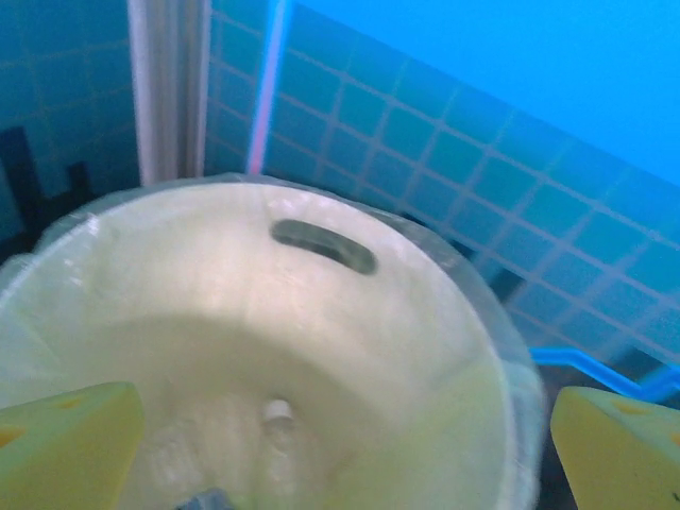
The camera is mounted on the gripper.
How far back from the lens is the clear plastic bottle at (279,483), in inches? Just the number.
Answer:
16.4
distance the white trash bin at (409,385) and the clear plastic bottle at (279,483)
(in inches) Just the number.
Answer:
8.1
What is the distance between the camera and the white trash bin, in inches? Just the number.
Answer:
12.2
